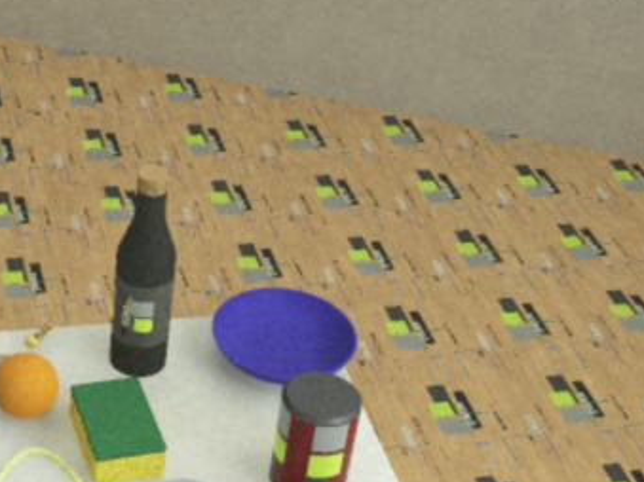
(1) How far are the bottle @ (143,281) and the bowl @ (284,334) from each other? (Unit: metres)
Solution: 0.2 meters
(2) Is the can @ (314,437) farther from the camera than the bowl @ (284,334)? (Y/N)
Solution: N
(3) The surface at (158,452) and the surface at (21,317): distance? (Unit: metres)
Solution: 1.6 meters
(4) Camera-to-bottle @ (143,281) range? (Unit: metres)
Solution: 1.4 meters
